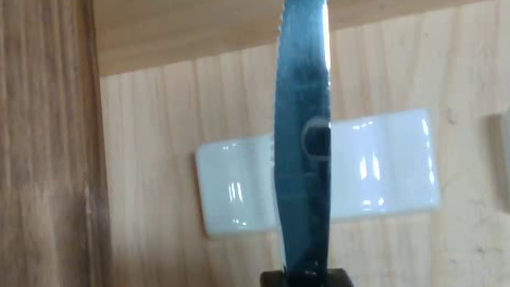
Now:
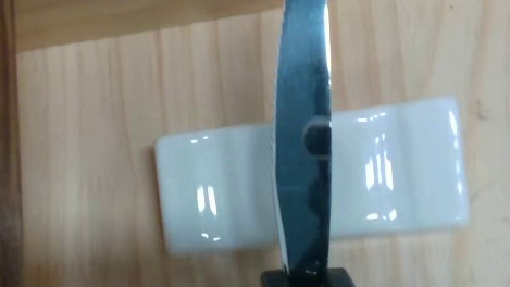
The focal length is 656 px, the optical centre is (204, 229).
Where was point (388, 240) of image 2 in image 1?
[379, 221]
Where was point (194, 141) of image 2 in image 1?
[225, 148]
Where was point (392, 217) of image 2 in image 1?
[380, 203]
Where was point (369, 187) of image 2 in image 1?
[362, 180]
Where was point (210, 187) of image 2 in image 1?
[238, 183]
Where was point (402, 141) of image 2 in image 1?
[387, 143]
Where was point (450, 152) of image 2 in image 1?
[425, 150]
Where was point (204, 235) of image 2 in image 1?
[235, 221]
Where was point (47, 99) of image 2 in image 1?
[108, 117]
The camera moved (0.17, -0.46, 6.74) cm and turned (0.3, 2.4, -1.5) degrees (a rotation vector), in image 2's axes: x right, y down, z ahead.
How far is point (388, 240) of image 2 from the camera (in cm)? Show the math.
In image 1: (379, 221)
Lens distortion: small
Corrected for the turn = (379, 221) rotated by (-0.3, -2.4, 1.5) degrees = (350, 229)
Disparity in x = 350 − 388 = -38 px
Pixels from centre = 350 − 204 = 146 px
Depth = (focal length × move right − pixels from centre × move ahead) / disparity = (656 × 0.17 − 146 × 6.74) / (-38) = (111.52 − 984.04) / (-38) = -872.52 / (-38) = 23.0 cm
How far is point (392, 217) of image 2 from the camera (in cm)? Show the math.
In image 1: (380, 203)
Lens distortion: small
Corrected for the turn = (380, 203) rotated by (-0.3, -2.4, 1.5) degrees = (351, 211)
Disparity in x = 351 − 392 = -41 px
Pixels from centre = 351 − 204 = 147 px
Depth = (focal length × move right − pixels from centre × move ahead) / disparity = (656 × 0.17 − 147 × 6.74) / (-41) = (111.52 − 990.78) / (-41) = -879.26 / (-41) = 21.4 cm
